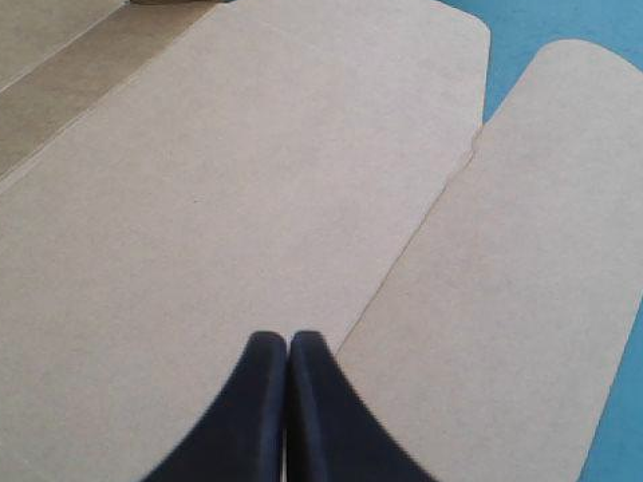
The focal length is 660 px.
> What distance is the spot at x=461, y=137 from the camera at, in centimeters?
37.6 centimeters
> What distance is the spot at x=449, y=228 from the camera at, in centimeters?
33.4 centimeters
> What distance is the spot at x=328, y=18 from the camera at, in centimeters?
45.4 centimeters
> What distance is the spot at x=602, y=149 from the camera at, in centimeters?
36.9 centimeters
> What distance is the spot at x=134, y=237 from the camera at, in centimeters?
32.9 centimeters
